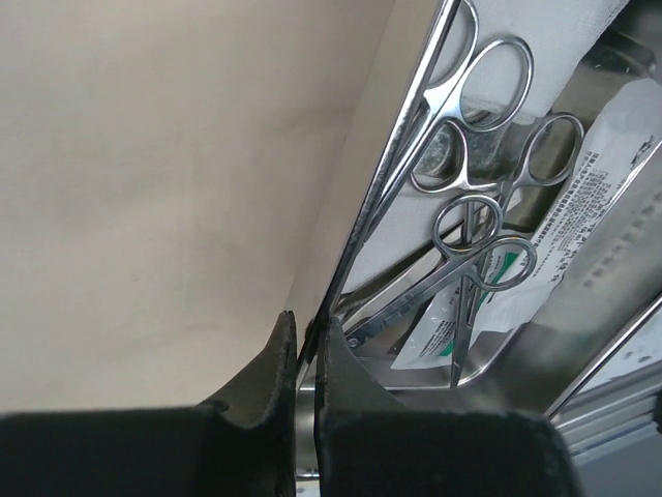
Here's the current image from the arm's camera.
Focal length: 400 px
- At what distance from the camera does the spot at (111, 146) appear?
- 7.6 in.
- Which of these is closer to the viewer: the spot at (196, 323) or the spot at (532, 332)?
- The spot at (532, 332).
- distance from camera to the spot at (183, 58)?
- 7.1 in.
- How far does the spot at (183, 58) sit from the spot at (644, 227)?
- 8.9 in.
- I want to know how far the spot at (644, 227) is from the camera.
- 7.2 in.
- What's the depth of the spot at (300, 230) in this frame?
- 9.1 in.
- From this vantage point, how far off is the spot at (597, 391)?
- 15.8 in.
